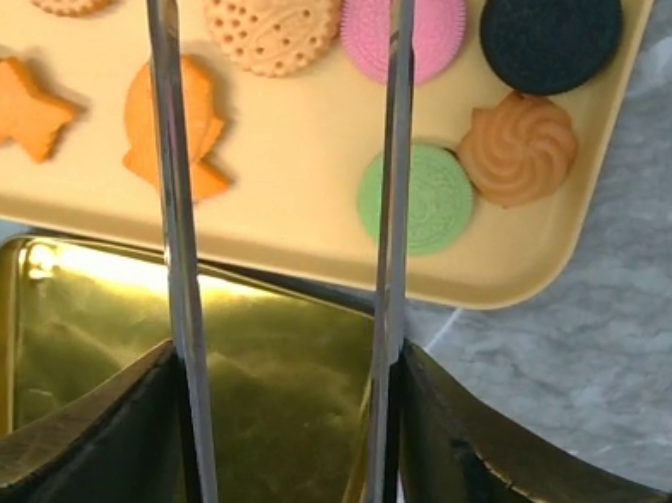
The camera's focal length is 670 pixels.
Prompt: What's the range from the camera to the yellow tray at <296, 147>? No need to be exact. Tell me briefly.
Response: The yellow tray at <296, 147> sits about 0.26 meters away.

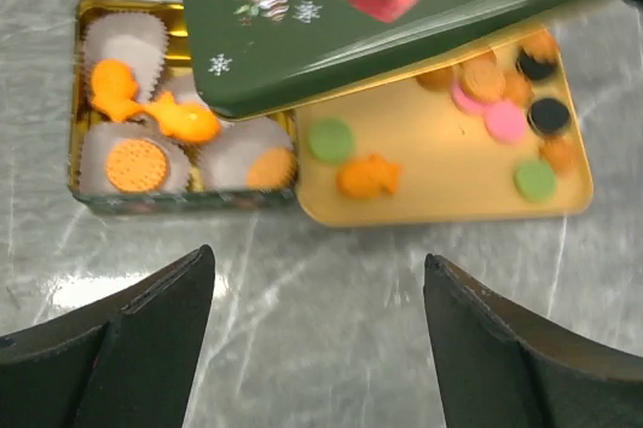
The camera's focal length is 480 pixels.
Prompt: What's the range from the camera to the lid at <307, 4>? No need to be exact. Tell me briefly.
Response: The lid at <307, 4> sits about 0.18 meters away.

